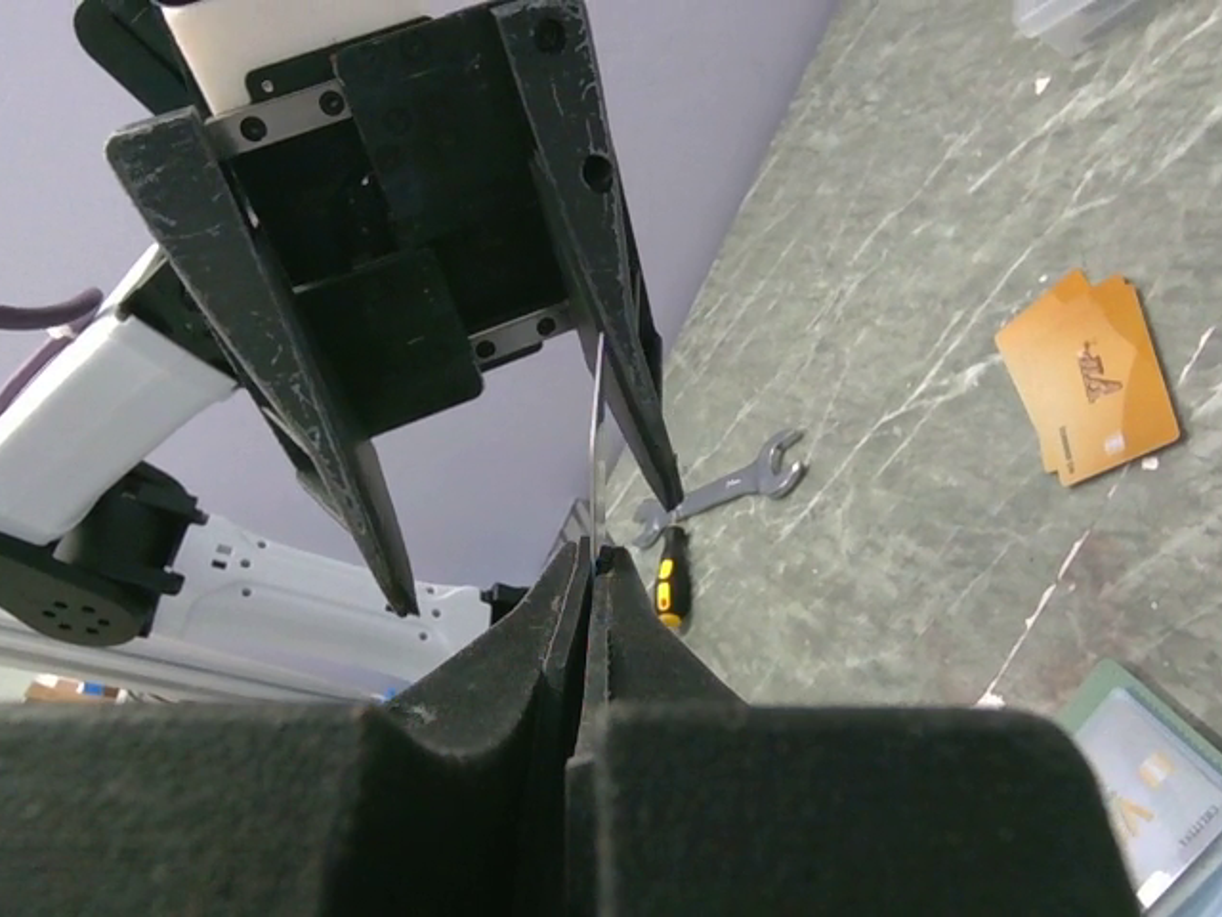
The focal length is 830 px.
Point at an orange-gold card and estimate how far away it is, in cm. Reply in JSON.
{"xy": [1075, 344], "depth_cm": 39.5}
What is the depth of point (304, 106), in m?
0.200
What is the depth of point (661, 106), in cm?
77.6
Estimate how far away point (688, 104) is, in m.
0.783
